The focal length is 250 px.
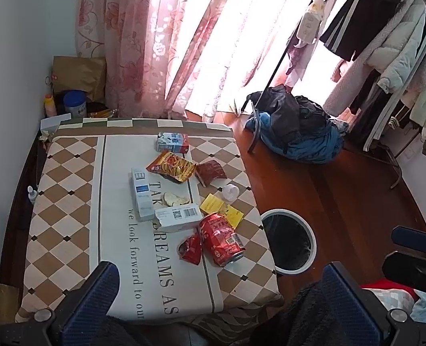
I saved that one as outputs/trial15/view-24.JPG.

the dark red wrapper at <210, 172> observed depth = 65.1 cm
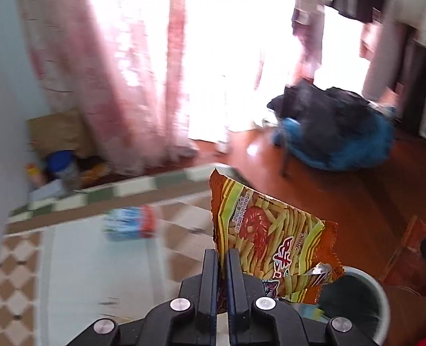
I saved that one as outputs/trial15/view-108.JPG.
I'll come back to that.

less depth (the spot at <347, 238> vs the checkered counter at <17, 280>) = The checkered counter at <17, 280>
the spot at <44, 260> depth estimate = 37.5 cm
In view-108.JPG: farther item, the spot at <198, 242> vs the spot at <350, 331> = The spot at <198, 242>
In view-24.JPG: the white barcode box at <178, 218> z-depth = 52.5 cm
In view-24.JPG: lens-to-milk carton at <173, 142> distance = 66.8 cm
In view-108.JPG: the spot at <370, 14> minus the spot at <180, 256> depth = 25.2 cm
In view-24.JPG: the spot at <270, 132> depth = 136.4 cm
